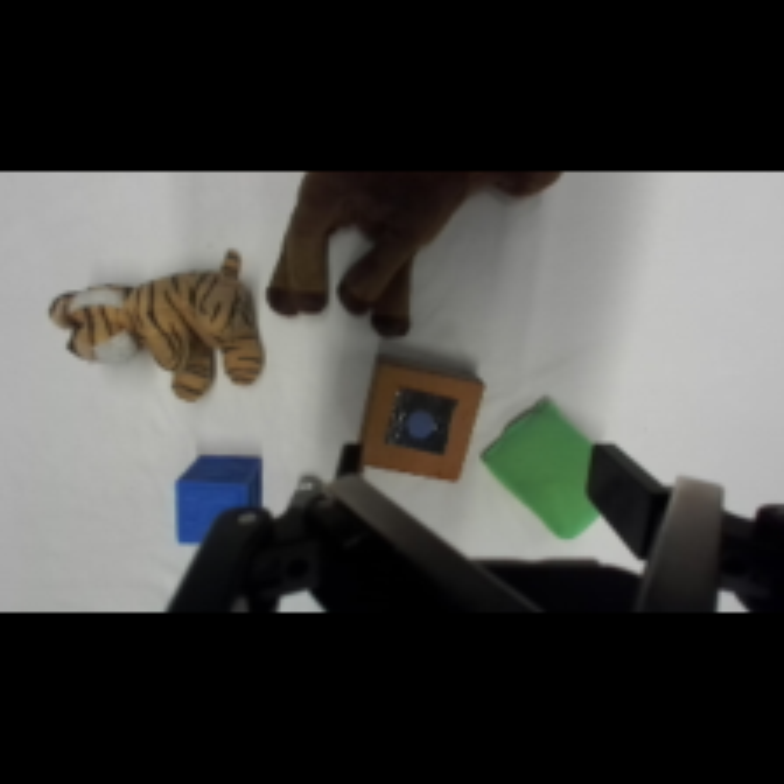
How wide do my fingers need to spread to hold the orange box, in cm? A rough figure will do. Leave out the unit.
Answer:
9
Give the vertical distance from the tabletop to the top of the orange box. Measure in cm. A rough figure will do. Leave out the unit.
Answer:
4
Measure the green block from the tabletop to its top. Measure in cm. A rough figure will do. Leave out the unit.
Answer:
6
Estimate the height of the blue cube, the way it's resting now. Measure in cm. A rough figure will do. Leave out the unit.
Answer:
5
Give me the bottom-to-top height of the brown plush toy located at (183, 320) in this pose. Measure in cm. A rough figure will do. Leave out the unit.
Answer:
6
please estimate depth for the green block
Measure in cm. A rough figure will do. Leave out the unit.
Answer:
36
